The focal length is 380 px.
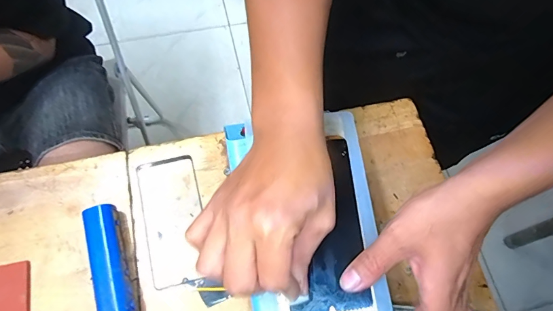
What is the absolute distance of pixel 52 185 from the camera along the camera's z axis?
46.2 cm

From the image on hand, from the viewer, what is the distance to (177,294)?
0.428 meters

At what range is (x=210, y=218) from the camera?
29.2cm

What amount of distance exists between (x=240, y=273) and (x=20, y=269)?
1.008 feet

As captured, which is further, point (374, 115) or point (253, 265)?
point (374, 115)

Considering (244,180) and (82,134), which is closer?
(244,180)

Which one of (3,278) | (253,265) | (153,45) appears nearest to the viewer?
(253,265)

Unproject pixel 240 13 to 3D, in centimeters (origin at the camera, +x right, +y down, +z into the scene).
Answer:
(-14.5, -56.5, 151.3)

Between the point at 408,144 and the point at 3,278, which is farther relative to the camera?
the point at 408,144

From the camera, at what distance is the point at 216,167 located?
0.491 m

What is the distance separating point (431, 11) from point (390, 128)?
0.156 m

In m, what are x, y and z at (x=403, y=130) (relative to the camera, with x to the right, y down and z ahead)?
(0.175, -0.035, 0.523)

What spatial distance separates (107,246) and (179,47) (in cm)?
112.1

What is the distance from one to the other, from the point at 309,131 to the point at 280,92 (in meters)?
0.038

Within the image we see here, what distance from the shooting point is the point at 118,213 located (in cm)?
45.5

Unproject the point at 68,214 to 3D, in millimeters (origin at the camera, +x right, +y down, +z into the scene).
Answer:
(-248, 70, 452)

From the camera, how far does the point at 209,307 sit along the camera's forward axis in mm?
424

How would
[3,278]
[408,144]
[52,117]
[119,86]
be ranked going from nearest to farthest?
[3,278], [408,144], [52,117], [119,86]

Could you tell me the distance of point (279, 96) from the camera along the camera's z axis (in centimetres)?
29.0

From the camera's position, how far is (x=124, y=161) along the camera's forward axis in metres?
0.481

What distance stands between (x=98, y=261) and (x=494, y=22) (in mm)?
508

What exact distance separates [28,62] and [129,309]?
0.405 metres

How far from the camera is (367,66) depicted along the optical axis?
0.557 metres
